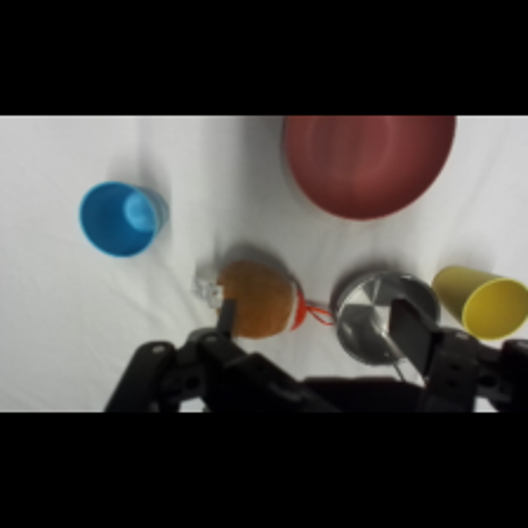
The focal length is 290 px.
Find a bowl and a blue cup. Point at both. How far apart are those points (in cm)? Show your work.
Bowl: at (368, 163), depth: about 35.8 cm
Blue cup: at (121, 218), depth: about 36.4 cm
Gap in the image plane: about 32.1 cm
Depth gap = 36.4 - 35.8 = 0.6 cm
Distance = sqrt(gap in the image plane^2 + depth gap^2) = sqrt(32.1^2 + 0.6^2) = 32.1 cm
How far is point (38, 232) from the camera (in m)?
0.379
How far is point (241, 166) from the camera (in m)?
0.359
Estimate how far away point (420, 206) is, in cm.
37.8
